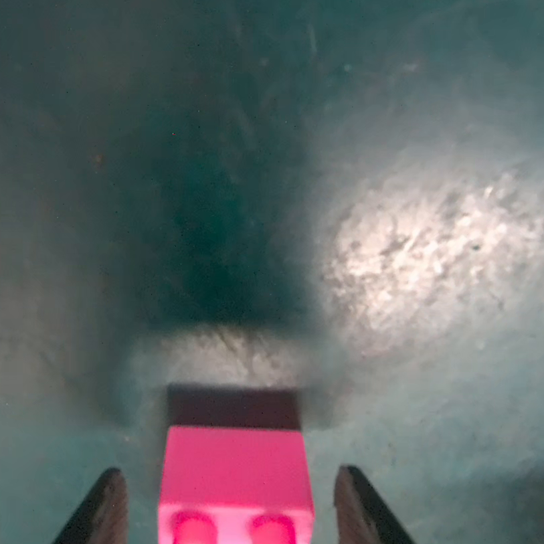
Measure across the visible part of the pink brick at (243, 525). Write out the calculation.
Physical size ≈ 3.0 cm
Edges: (158, 522), (311, 528)
Apparent size = √((311 - 158)² + (528 - 522)²) = 153 px
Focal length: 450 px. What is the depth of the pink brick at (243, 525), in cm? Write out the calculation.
Distance from the camera = focal length · physical size / apparent size = 450 · 3.0 / 153 = 8.8 cm
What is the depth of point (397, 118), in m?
0.072
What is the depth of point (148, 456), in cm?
10.6
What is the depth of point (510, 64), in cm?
6.8
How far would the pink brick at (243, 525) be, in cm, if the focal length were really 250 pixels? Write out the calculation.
Distance from the camera = focal length · physical size / apparent size = 250 · 3.0 / 153 = 4.9 cm
